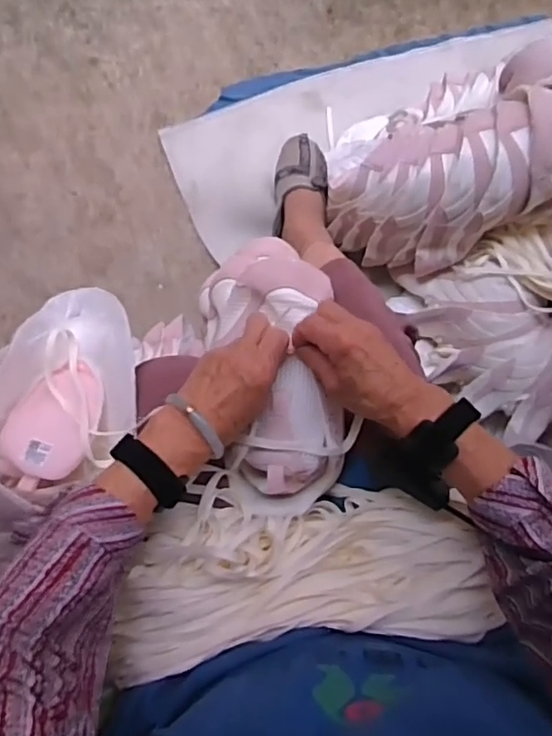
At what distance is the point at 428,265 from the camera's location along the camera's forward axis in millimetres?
855

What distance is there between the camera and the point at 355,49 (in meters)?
1.081

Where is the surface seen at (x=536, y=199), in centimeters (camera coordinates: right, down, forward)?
(34.6, -22.4, 76.6)

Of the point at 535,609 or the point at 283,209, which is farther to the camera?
the point at 283,209

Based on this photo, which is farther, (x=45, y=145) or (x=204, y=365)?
(x=45, y=145)

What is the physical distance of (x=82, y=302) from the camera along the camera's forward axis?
619mm

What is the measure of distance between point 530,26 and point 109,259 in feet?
2.938

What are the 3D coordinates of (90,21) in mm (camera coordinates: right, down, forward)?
(-356, -666, 1106)

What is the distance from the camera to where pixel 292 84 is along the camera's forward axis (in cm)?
106.7

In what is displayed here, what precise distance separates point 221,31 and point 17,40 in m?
0.389

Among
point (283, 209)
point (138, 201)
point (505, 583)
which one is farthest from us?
point (138, 201)

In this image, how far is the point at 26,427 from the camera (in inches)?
22.55

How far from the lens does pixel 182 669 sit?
0.474 metres

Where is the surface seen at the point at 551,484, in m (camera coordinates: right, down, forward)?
(0.200, 0.084, 0.418)

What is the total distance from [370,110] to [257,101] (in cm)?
20.7

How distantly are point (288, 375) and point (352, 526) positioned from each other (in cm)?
14.8

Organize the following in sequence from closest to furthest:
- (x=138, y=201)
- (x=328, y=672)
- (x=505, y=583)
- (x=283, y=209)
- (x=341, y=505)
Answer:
(x=328, y=672)
(x=505, y=583)
(x=341, y=505)
(x=283, y=209)
(x=138, y=201)

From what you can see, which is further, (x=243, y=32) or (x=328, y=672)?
(x=243, y=32)

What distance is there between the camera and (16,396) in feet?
1.887

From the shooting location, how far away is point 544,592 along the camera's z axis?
0.409 metres

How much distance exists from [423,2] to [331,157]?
1.400 ft

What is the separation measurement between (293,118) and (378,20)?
0.268 metres

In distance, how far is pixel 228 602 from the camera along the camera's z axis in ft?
1.587
